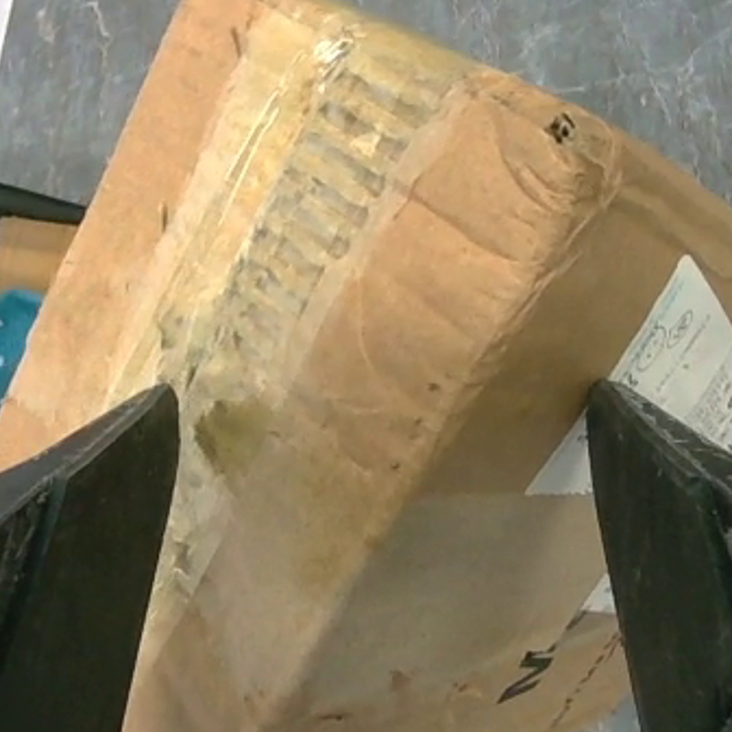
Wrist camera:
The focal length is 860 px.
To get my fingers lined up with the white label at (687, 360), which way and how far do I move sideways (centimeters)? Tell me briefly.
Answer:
Estimate: 5.9 centimetres to the right.
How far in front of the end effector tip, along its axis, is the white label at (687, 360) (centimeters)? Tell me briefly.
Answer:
1.5 centimetres forward.
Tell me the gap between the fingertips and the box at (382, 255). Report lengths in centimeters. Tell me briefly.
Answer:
My estimate: 2.9 centimetres.
